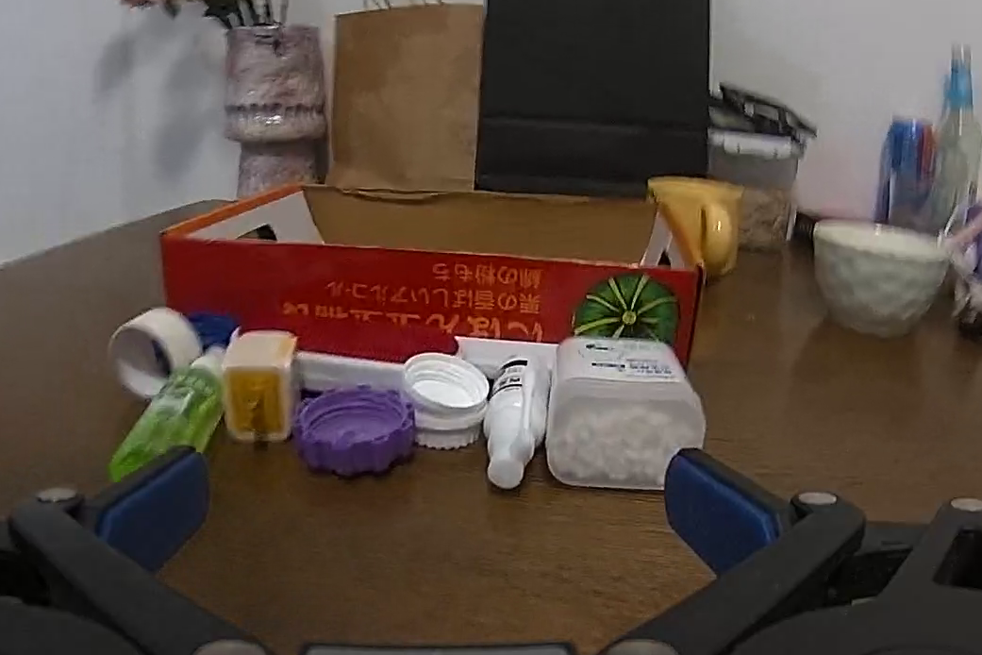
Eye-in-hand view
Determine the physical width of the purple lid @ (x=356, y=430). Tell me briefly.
Maybe 5.2cm.
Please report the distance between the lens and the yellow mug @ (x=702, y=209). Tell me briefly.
59.7cm, roughly.
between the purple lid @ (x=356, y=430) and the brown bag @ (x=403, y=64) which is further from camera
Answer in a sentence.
The brown bag sits farther back.
